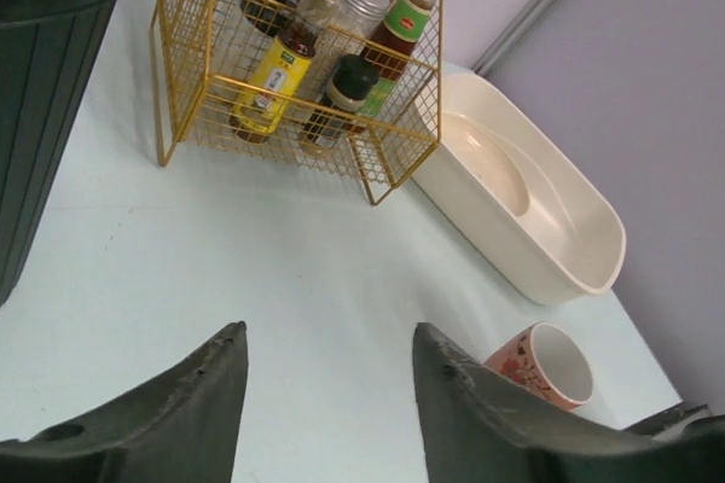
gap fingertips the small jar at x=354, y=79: 15.5 in
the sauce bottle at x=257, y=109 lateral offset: Left 2.7 in
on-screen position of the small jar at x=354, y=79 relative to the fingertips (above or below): Above
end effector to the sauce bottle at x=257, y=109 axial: 13.5 in
